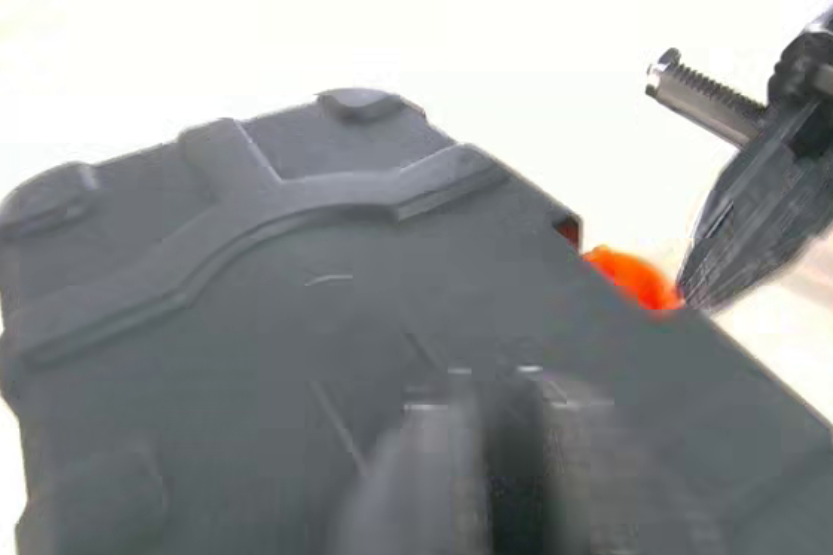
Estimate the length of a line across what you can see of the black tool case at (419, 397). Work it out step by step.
Physical span ≈ 14.7 cm
Endpoints: (14, 410), (781, 386)
Apparent span = √((781 - 14)² + (410 - 386)²) = 767 px
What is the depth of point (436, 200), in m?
0.141
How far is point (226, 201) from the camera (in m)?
0.147
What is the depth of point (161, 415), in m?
0.113
